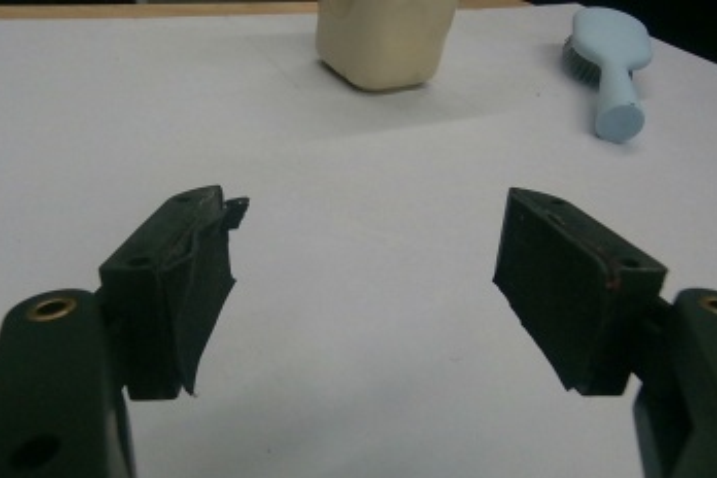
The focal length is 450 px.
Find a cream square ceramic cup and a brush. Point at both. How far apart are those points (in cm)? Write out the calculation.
Cream square ceramic cup: at (380, 38), depth ~ 30.1 cm
Brush: at (606, 46), depth ~ 39.6 cm
Offset across the image ~ 21.4 cm
Depth offset = 39.6 - 30.1 = 9.5 cm
Total distance = sqrt(offset across the image**2 + depth offset**2) = sqrt(21.4**2 + 9.5**2) = 23.4 cm
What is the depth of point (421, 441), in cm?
14.7
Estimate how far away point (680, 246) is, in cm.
25.0
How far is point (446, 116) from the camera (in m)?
0.33
